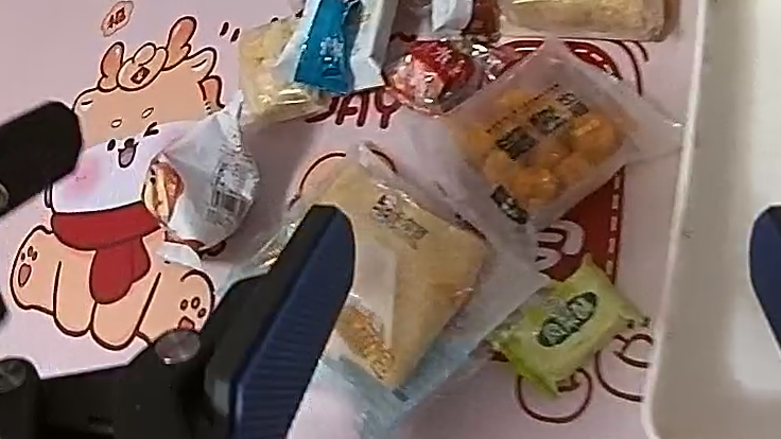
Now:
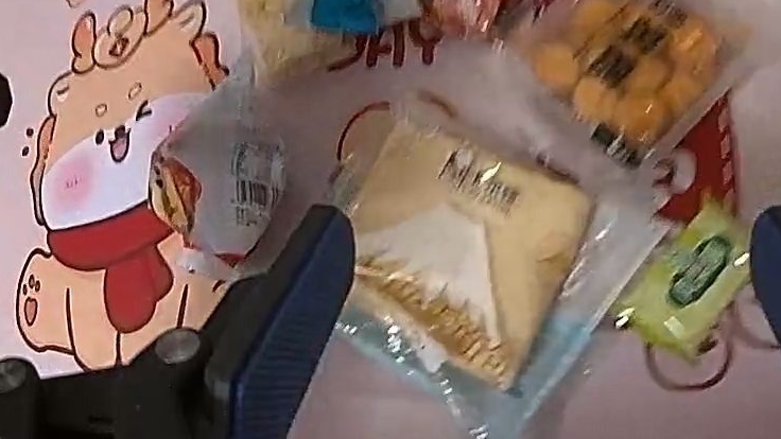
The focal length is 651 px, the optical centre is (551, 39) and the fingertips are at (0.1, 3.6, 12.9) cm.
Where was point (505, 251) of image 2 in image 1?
[409, 277]
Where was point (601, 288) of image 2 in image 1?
[483, 321]
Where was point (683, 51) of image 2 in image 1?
[580, 137]
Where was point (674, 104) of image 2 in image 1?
[565, 179]
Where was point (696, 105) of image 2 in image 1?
[583, 182]
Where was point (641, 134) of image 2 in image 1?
[530, 199]
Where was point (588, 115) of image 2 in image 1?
[492, 178]
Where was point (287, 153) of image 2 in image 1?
[258, 177]
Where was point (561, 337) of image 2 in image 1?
[445, 356]
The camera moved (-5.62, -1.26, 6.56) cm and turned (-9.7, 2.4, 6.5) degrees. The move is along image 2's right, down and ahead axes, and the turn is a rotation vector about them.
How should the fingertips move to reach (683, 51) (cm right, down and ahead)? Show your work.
In image 1: (580, 137)
Lens distortion: small
Without the rotation = (580, 137) rotated by (9.7, -2.4, -6.5) degrees = (557, 24)
Parallax in x = 557 - 683 = -126 px
Pixels from centre = 557 - 551 = 6 px
Depth = (focal length * move right - pixels from centre * move ahead) / parallax = (651 * (-5.62) - 6 * 6.56) / (-126) = (-3658.62 - 39.36) / (-126) = -3697.98 / (-126) = 29.3 cm
Right of the camera = (x - centre x) * depth / focal length = (683 - 551) * 29.3 / 651 = 5.9 cm
Down from the camera = (y - centre y) * depth / focal length = (51 - 39) * 29.3 / 651 = 0.5 cm
From the fingertips = (right, down, depth) - fingertips = (5.9, 0.5, 29.3) - (0.1, 3.6, 12.9) = (5.8, -3.1, 16.4) cm
Would the fingertips close on that exact spot? no
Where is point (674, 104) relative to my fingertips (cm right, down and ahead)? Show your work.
In image 1: (565, 179)
Lens distortion: small
Without the rotation = (565, 179) rotated by (9.7, -2.4, -6.5) degrees = (547, 66)
Parallax in x = 547 - 674 = -127 px
Pixels from centre = 547 - 551 = -4 px
Depth = (focal length * move right - pixels from centre * move ahead) / parallax = (651 * (-5.62) - (-4) * 6.56) / (-127) = (-3658.62 - (-26.24)) / (-127) = -3632.38 / (-127) = 28.6 cm
Right of the camera = (x - centre x) * depth / focal length = (674 - 551) * 28.6 / 651 = 5.4 cm
Down from the camera = (y - centre y) * depth / focal length = (104 - 39) * 28.6 / 651 = 2.9 cm
From the fingertips = (right, down, depth) - fingertips = (5.4, 2.9, 28.6) - (0.1, 3.6, 12.9) = (5.3, -0.7, 15.7) cm
Would the fingertips close on that exact spot? no
